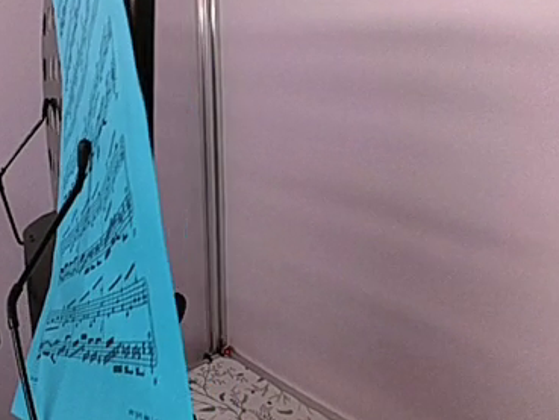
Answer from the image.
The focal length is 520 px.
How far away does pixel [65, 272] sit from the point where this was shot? Roughly 196 millimeters
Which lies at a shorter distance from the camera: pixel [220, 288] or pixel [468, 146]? Pixel [468, 146]
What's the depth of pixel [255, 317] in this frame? Roughly 979 millimeters
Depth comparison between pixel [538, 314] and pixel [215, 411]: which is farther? Pixel [215, 411]
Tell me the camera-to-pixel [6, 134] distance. Roughly 701 millimeters
